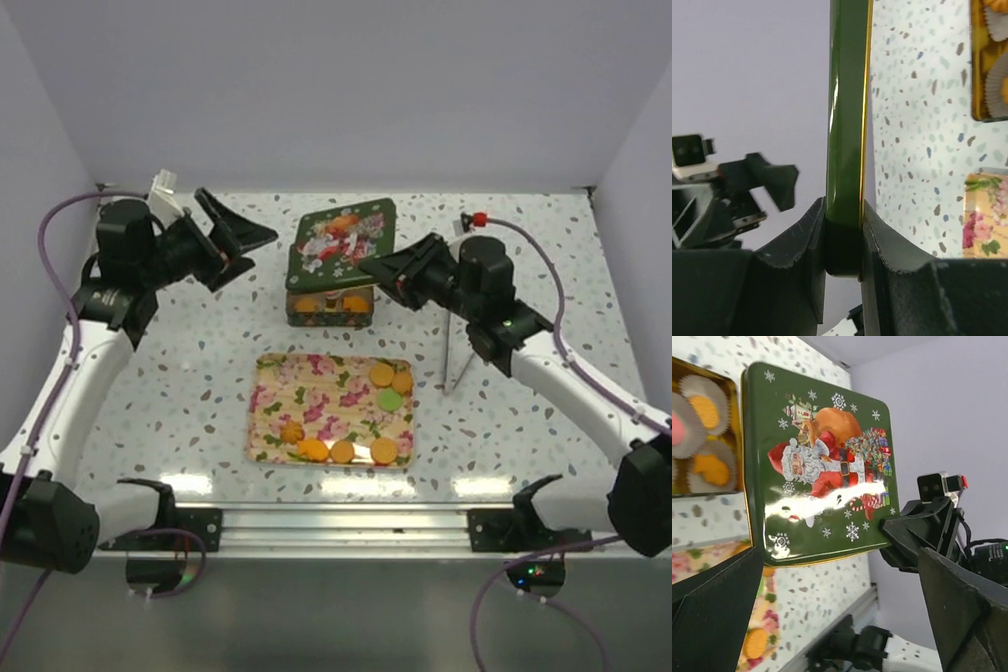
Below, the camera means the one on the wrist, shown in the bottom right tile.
Teleop check — nudging the hand 550 millimeters forward, would it still be short of the white fluted paper cup located at column 694, row 430? Yes or no? no
In this wrist-cam shot, is the white fluted paper cup located at column 694, row 430 on the left or the right side of the fingers? left
